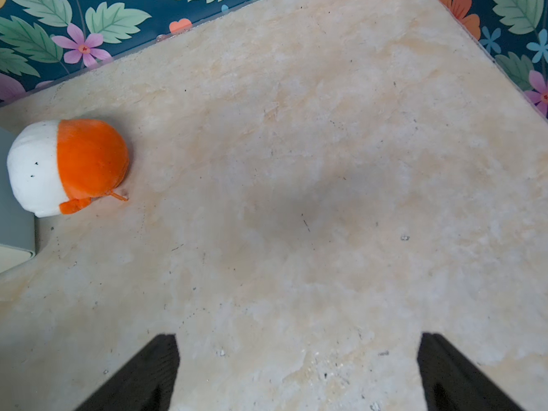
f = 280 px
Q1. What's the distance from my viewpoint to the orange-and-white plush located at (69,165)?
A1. That's 258mm.

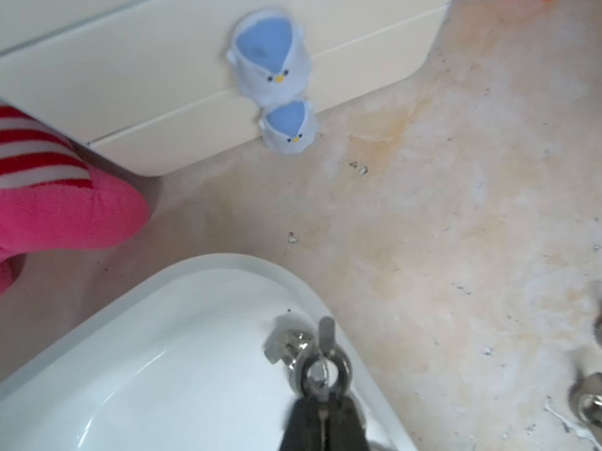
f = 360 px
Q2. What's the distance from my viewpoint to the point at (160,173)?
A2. That's 206mm.

